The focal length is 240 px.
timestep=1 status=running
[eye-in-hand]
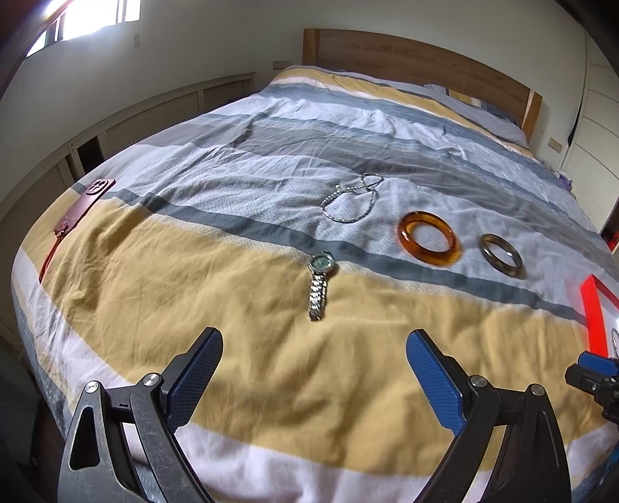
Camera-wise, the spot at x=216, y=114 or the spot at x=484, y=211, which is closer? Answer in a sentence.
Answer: In the comparison between the spot at x=216, y=114 and the spot at x=484, y=211, the closer to the camera is the spot at x=484, y=211.
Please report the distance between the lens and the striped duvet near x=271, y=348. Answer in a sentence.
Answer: The scene depth at the striped duvet near x=271, y=348 is 16.3 centimeters.
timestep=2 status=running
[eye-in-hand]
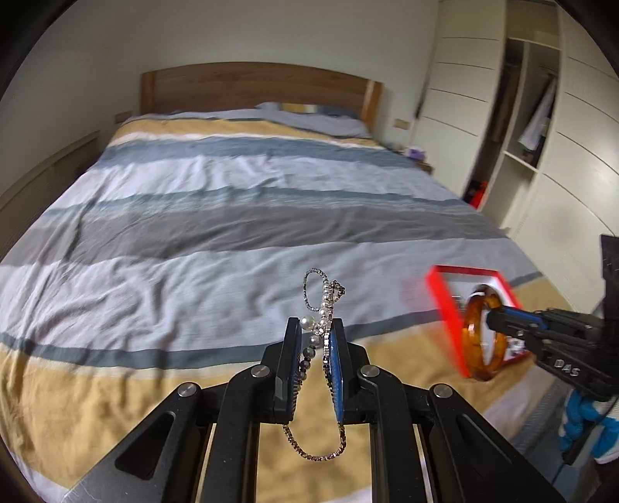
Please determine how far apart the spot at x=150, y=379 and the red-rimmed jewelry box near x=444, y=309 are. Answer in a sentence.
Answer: As the crow flies, the spot at x=150, y=379 to the red-rimmed jewelry box near x=444, y=309 is 42.7 centimeters.
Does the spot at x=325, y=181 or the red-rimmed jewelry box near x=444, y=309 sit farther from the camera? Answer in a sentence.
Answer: Between the red-rimmed jewelry box near x=444, y=309 and the spot at x=325, y=181, the one that lies farther from the camera is the spot at x=325, y=181.
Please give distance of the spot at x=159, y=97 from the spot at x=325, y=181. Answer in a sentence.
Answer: A straight line from the spot at x=159, y=97 to the spot at x=325, y=181 would be 153.3 centimeters long.
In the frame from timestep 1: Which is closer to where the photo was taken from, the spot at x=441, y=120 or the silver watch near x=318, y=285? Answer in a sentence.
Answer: Between the spot at x=441, y=120 and the silver watch near x=318, y=285, the lens is nearest to the silver watch near x=318, y=285.
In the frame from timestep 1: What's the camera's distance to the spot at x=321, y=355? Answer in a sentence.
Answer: The distance from the camera to the spot at x=321, y=355 is 16.1 centimeters.
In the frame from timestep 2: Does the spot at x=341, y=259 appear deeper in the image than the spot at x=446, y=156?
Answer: No.
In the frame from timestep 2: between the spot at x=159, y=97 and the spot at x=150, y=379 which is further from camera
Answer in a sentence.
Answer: Of the spot at x=159, y=97 and the spot at x=150, y=379, the more distant from the viewpoint is the spot at x=159, y=97.
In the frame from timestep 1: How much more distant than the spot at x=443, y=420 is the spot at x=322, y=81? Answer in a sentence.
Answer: The distance from the camera to the spot at x=322, y=81 exceeds that to the spot at x=443, y=420 by 96.6 centimeters.
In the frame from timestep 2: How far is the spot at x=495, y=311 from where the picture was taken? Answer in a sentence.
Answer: The distance from the camera to the spot at x=495, y=311 is 16.0 centimeters.
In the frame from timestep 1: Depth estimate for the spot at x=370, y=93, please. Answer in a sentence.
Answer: The distance between the lens and the spot at x=370, y=93 is 102.4 centimeters.
